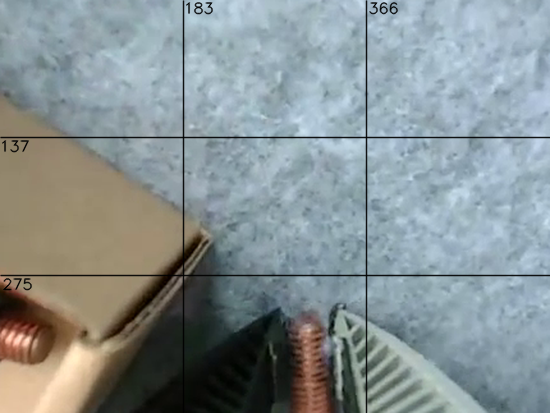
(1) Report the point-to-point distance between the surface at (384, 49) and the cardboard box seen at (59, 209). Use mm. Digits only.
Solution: 60
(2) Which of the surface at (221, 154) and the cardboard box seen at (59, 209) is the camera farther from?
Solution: surface at (221, 154)
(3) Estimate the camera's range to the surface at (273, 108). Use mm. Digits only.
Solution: 108
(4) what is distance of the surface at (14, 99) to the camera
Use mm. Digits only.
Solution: 115
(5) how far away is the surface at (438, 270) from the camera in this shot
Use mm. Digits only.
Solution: 111
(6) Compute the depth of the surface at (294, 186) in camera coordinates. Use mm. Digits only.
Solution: 111
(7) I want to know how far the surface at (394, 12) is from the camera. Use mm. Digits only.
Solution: 101
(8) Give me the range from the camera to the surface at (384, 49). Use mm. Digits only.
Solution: 103
